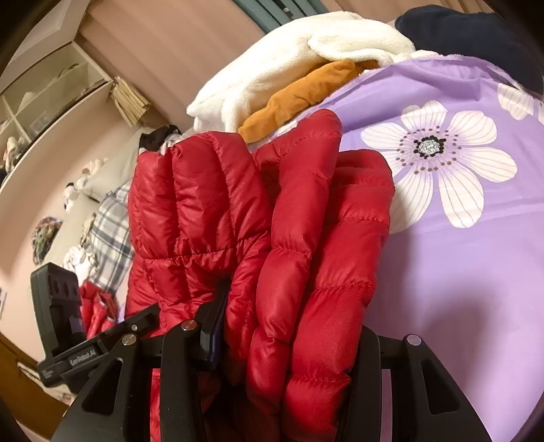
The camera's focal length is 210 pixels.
[request] I want the one farther from the camera, the surface at (254, 332) or the surface at (165, 123).
[A] the surface at (165, 123) [B] the surface at (254, 332)
[reply] [A] the surface at (165, 123)
[request] is the surface at (197, 98) further away than 27 inches from cam
[A] Yes [B] No
[reply] [B] No
[request] Quick one: depth of the surface at (196, 224)?
[A] 3.9 inches [B] 5.6 inches [C] 8.1 inches
[reply] [A] 3.9 inches
